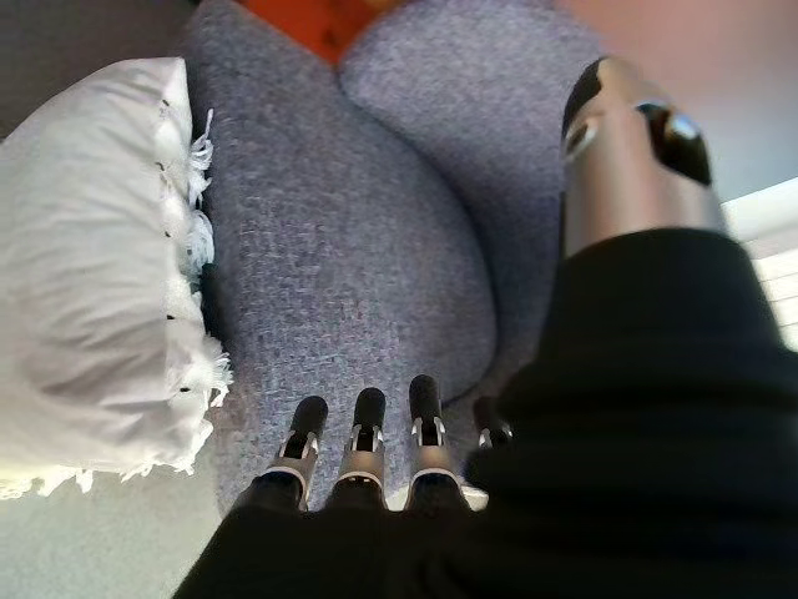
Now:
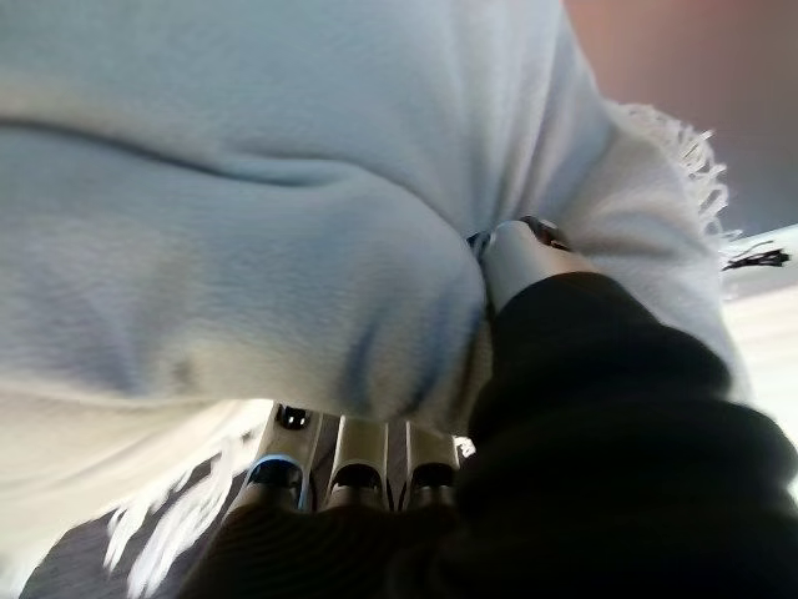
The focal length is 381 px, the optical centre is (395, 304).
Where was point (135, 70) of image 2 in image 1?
out of view
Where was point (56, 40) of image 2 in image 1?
out of view
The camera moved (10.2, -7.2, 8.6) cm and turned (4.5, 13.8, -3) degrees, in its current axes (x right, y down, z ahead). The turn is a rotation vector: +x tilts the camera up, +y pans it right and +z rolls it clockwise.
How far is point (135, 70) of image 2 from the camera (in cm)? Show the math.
Same point in image 1: out of view, so can't triangulate
Depth ≈ 6.5 cm
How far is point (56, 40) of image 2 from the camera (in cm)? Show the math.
Same point in image 1: out of view, so can't triangulate
Depth ≈ 6.1 cm
